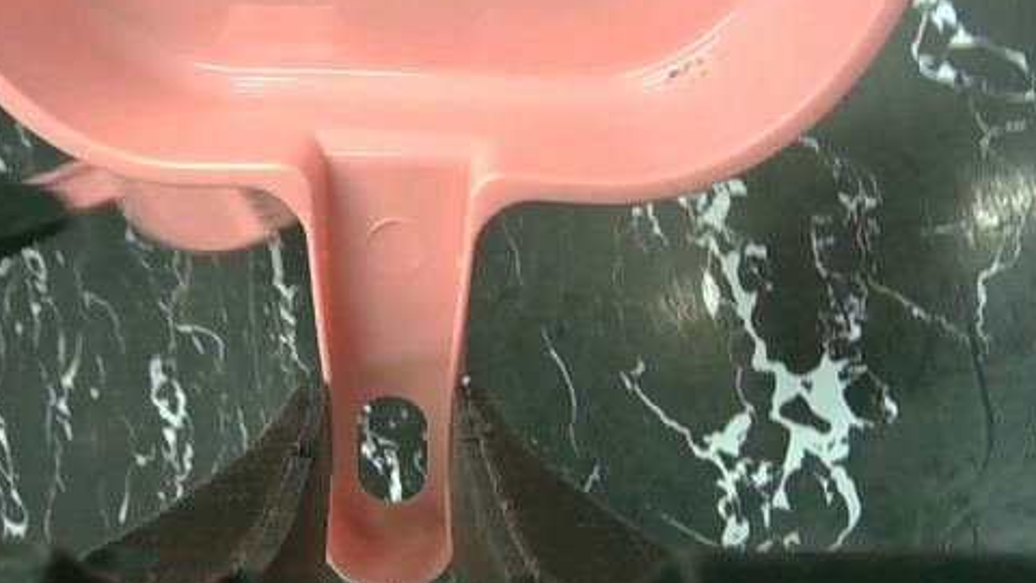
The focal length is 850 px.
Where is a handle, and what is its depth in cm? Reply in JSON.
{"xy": [393, 232], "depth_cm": 13.8}
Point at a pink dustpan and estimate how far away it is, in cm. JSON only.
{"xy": [413, 3], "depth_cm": 14.3}
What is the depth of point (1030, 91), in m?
0.277
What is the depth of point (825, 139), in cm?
30.9
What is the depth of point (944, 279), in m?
0.284
